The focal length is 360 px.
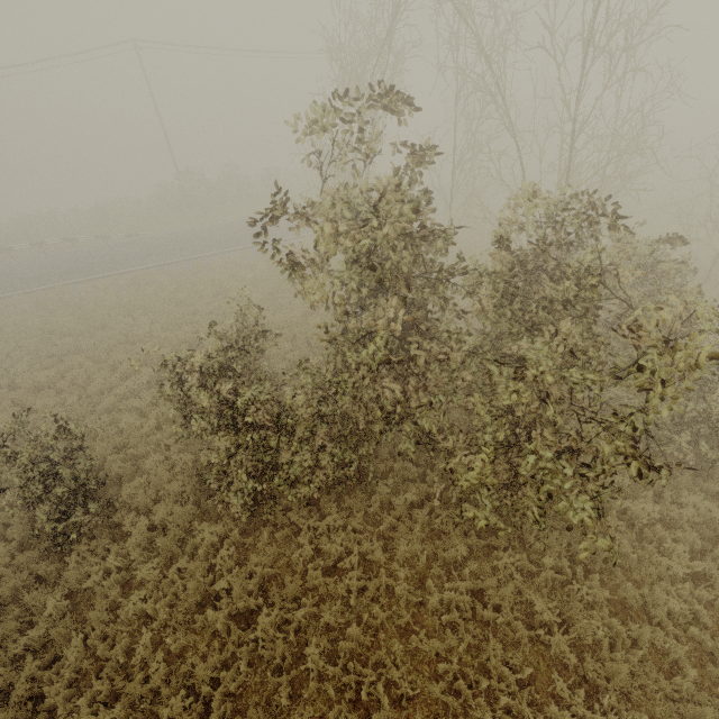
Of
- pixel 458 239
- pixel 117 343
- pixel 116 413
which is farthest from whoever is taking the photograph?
pixel 458 239

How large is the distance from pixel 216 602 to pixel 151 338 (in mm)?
12395

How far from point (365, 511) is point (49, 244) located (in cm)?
3283

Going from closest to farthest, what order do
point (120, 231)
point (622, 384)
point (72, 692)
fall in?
1. point (622, 384)
2. point (72, 692)
3. point (120, 231)

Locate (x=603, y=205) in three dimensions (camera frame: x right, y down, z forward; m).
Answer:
(4.36, -2.76, 6.41)

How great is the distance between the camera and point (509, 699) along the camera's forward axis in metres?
5.64

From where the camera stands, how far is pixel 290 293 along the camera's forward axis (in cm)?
1769

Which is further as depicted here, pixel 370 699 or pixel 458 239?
pixel 458 239

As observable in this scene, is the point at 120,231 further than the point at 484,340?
Yes

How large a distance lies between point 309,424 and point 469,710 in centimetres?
522

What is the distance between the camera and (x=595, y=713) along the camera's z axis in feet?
17.5

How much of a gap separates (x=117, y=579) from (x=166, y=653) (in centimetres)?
198

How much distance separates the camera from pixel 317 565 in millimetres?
7656

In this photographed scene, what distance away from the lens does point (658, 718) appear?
5.54m

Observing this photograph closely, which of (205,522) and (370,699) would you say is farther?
(205,522)

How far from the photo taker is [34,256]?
86.9 ft

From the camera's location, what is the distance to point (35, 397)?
41.9ft

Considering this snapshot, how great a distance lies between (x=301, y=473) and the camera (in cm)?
762

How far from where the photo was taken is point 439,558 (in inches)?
295

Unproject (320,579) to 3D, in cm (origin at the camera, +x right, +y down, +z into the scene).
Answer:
(-78, 443, 725)

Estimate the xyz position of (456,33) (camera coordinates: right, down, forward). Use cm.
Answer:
(378, -1270, 1399)

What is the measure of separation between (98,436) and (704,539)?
1595cm
